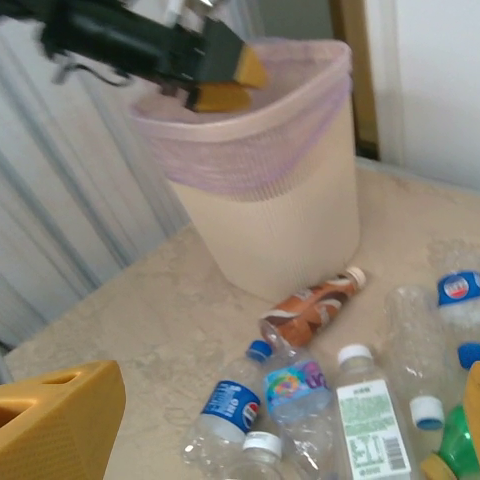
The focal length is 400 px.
Query: Which side edge of the image is the brown bottle near (x=308, y=305) not nearer to than the Pepsi bottle near (x=224, y=414), left or right?
Options: right | left
Result: left
Query: If this image were projected onto a thin screen and watched from in front of the screen, would the brown bottle near (x=308, y=305) appear to the left or right of the Pepsi bottle near (x=224, y=414)?
Options: right | left
Result: right
